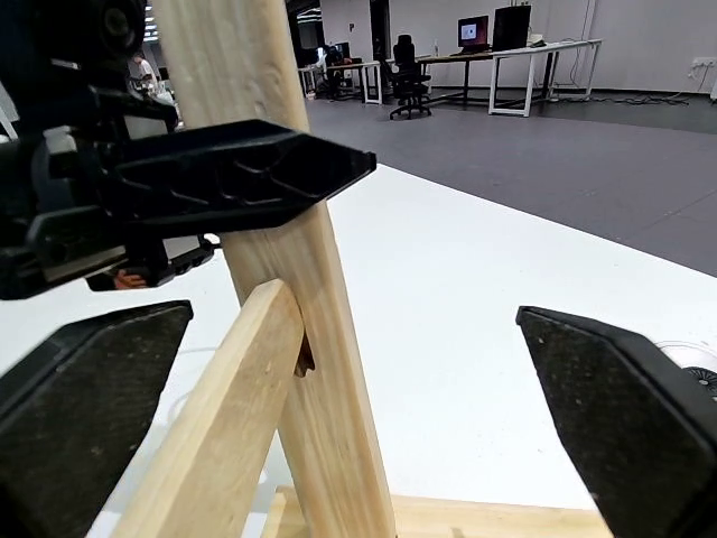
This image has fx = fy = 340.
Q: Pixel (138, 396) and pixel (678, 297): how much farther off is the second one, in millimeters?
A: Approximately 212 millimeters.
Q: Depth reading at pixel (630, 295), in millimeters?
A: About 297 millimeters.
Q: Does pixel (335, 374) sit beyond the 70 millimeters mark from the camera?
A: yes
Q: What depth would a depth sensor at the camera report for pixel (89, 479), in millimeters?
A: Pixel (89, 479) sits about 61 millimeters away.
Q: camera to pixel (580, 407) distance pls
Give it in millimeters.
A: Roughly 72 millimeters.
Q: distance camera pixel (331, 434)
Give it in millimeters.
A: Roughly 127 millimeters from the viewpoint.
Q: Please estimate how far pixel (630, 295) lies from pixel (138, 396). Give it in millimeters.
A: 363 millimeters
Q: What's the length of the vector from pixel (331, 434) to pixel (580, 407), in millimeters?
A: They're about 84 millimeters apart.
